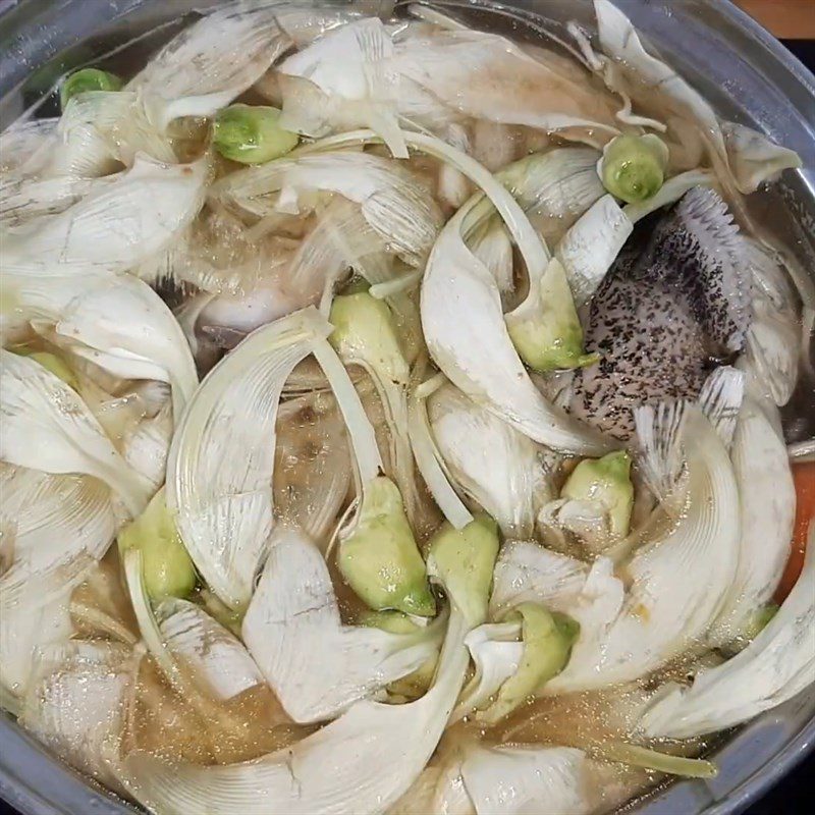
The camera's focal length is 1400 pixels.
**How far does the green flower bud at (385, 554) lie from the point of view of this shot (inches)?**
15.4 in

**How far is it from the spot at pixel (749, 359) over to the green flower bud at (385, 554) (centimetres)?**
12.6 cm

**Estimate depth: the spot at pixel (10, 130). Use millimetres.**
439 mm

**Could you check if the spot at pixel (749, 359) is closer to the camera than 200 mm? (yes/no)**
no

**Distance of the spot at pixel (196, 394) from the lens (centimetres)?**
40.4 cm

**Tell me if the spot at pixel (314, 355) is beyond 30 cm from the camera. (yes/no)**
yes

